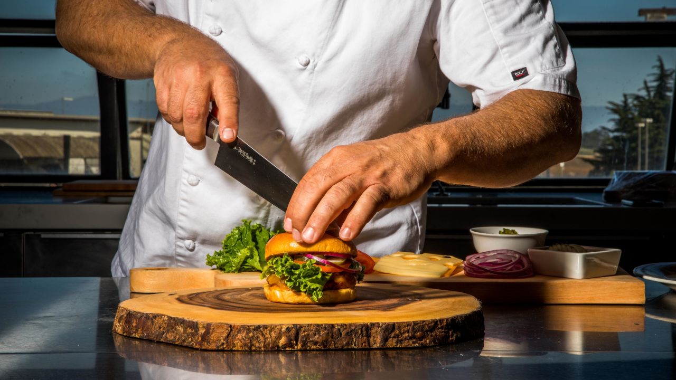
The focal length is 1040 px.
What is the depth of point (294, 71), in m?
1.379
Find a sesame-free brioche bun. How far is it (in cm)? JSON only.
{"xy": [306, 298], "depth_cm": 121.3}
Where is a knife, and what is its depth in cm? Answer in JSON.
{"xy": [255, 170], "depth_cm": 126.7}
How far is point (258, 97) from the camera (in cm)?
139.8
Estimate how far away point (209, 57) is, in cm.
122.6
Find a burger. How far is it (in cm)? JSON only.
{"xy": [311, 271], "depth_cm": 119.5}
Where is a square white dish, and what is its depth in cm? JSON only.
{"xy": [575, 262], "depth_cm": 137.0}
